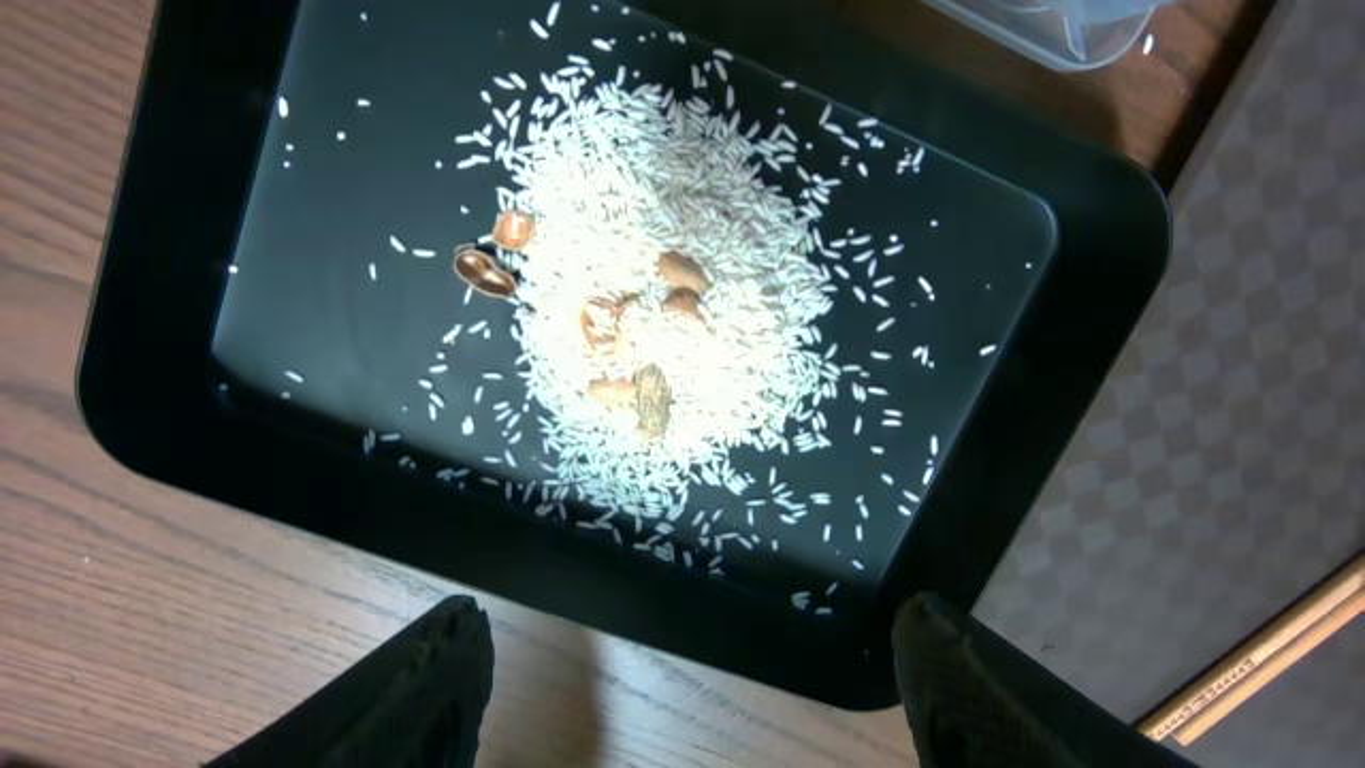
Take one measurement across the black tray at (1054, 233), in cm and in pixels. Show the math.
Physical span ≈ 27.5 cm
Opposite edges: (134, 126), (1067, 437)
Span in the image = √((1067 - 134)² + (437 - 126)²) = 983 px
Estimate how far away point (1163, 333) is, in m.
0.239
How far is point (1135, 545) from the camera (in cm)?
26.0
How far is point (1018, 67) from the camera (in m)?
0.217
